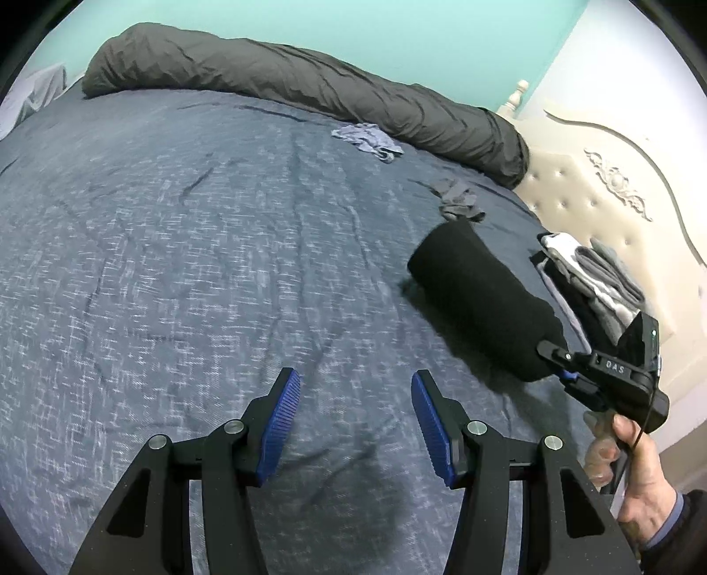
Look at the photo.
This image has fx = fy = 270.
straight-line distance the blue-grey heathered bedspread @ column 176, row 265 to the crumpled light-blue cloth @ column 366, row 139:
619 millimeters.
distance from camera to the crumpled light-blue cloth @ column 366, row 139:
642 millimeters.
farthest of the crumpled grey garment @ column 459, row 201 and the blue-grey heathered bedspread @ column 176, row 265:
The crumpled grey garment.
